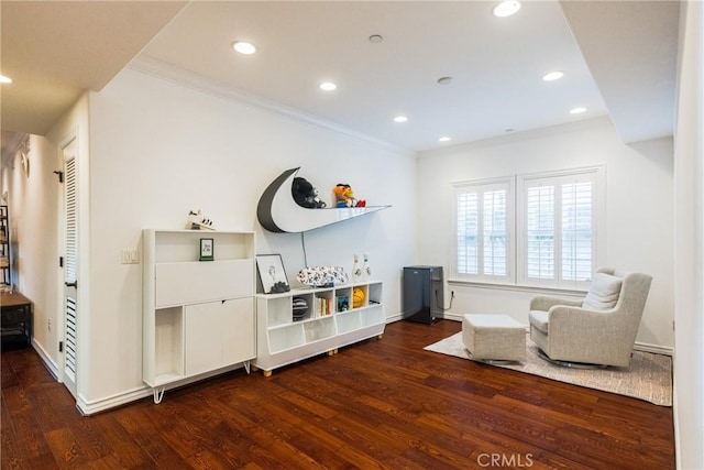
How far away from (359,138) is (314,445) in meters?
3.93

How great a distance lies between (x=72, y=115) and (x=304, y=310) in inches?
109

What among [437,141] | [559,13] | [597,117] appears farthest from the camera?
[437,141]

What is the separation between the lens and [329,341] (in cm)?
410

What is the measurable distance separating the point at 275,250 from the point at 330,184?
1.23 metres

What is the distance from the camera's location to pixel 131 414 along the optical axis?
9.04 feet

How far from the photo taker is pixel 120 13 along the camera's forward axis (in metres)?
1.82

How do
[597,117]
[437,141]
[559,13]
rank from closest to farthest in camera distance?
[559,13]
[597,117]
[437,141]

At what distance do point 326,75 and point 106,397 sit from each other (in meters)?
3.19

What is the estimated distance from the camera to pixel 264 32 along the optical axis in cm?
260

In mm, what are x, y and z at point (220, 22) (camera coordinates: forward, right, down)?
(2479, -887, -1433)

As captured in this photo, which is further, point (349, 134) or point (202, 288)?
point (349, 134)

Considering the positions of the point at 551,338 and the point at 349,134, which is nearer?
the point at 551,338

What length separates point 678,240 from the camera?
2.13 metres

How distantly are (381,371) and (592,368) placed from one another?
207cm

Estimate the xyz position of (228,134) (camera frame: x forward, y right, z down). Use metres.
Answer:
(3.63, -1.22, -0.99)

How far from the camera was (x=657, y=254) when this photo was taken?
4.24 metres

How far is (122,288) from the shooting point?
9.62ft

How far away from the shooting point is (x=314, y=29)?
2.56m

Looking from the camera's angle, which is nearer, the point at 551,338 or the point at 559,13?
the point at 559,13

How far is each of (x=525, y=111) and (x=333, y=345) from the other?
138 inches

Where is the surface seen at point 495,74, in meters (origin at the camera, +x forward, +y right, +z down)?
(3.29, 1.29, -1.44)

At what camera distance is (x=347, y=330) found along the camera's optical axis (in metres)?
4.45
